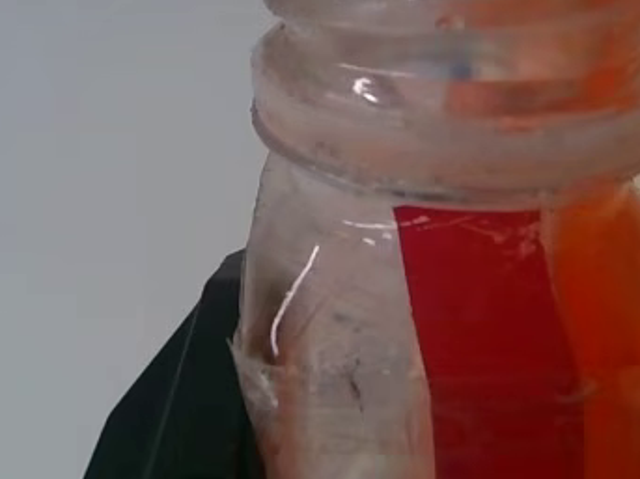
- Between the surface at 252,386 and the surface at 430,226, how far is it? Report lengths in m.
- 0.021 m.
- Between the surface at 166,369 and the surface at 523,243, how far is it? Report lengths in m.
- 0.035 m.
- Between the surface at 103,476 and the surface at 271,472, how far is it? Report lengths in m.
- 0.014 m.
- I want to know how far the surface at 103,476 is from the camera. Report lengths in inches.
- 2.5 in.
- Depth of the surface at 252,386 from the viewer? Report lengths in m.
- 0.067 m.
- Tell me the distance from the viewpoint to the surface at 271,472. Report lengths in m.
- 0.067 m.
